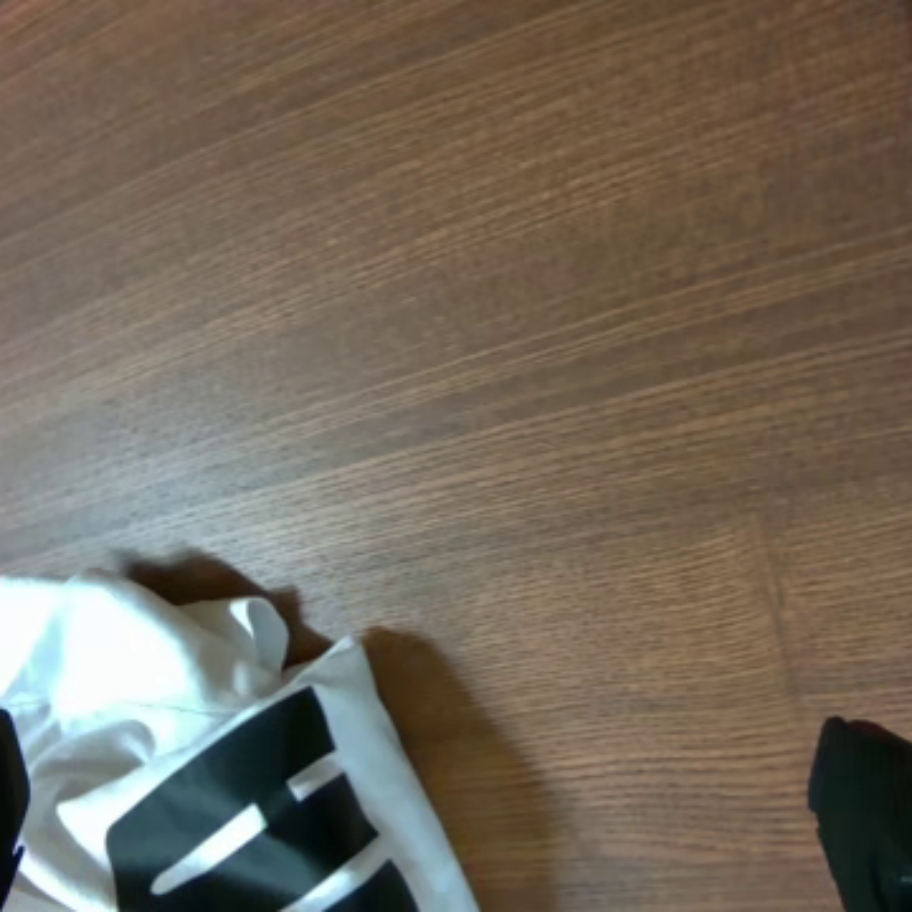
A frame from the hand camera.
In the direction the fingers point, how far is the white fabric at pixel x=125, y=675 ahead of the jaws?
A) 11 centimetres
B) 16 centimetres
C) 8 centimetres

B

teleop check: sideways distance from claw to the white fabric at pixel x=125, y=675?
A) 11 centimetres to the left
B) 11 centimetres to the right

A

